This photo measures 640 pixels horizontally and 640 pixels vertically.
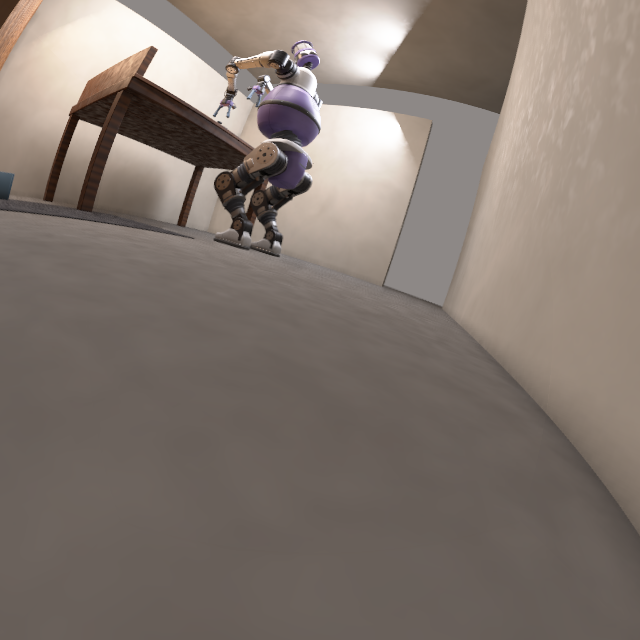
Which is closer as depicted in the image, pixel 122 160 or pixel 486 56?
pixel 486 56

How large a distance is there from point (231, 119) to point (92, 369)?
402.0 cm

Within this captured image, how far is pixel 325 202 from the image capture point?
2967mm

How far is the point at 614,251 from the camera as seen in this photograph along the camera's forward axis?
0.557 feet

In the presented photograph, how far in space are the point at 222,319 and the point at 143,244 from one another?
1.355 ft

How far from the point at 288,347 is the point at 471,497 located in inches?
5.69

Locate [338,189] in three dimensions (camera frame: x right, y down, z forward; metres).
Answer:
(0.194, -1.369, 2.904)

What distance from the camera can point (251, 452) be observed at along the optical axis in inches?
3.38

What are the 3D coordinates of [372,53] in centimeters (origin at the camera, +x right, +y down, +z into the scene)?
(53.6, -271.9, 212.7)

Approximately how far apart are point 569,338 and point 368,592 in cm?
31.1

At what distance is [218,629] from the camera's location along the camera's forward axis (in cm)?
2.9

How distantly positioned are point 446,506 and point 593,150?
1.415ft

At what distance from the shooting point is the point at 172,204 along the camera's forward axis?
2877 mm

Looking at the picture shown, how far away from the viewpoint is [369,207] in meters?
2.806

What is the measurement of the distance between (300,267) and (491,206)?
0.966 meters

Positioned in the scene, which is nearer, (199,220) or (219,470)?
(219,470)

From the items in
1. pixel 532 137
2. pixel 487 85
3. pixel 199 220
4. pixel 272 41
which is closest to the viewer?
pixel 532 137

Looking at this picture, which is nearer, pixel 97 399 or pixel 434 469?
pixel 97 399

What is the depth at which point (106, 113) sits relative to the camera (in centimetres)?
120.6

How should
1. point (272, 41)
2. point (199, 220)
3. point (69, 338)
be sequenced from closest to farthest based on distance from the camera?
1. point (69, 338)
2. point (272, 41)
3. point (199, 220)

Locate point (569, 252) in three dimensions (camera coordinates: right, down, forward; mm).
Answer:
(315, -85, 274)

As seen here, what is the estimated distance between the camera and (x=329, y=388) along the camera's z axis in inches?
6.09

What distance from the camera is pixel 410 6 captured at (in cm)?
131.8
